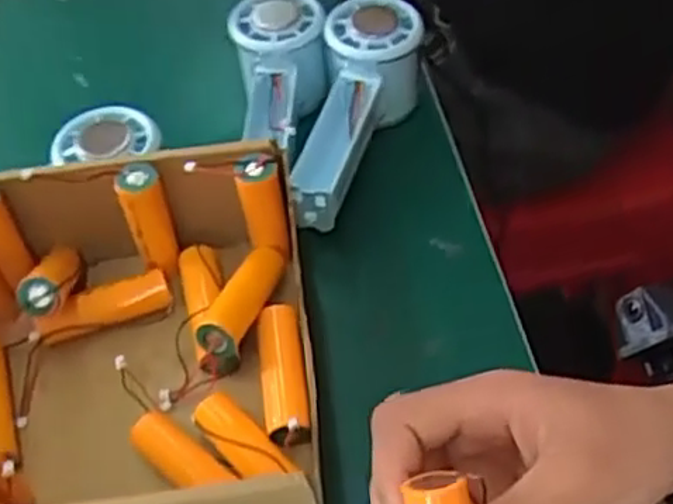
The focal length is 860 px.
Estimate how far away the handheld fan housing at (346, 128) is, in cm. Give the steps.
Edge pixels: (385, 0), (330, 231)
Real size ~ 14.1 cm
Size in pixels = sqrt((385 - 330)**2 + (231 - 0)**2) = 237 px
Depth = focal length * real size / size in pixels = 860 * 14.1 / 237 = 51.2 cm
